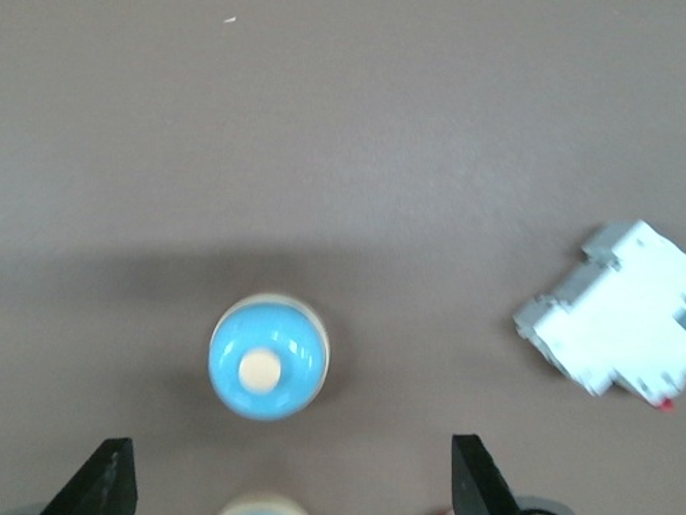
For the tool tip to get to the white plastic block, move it 6 inches right, 1 inch up and 3 inches forward.
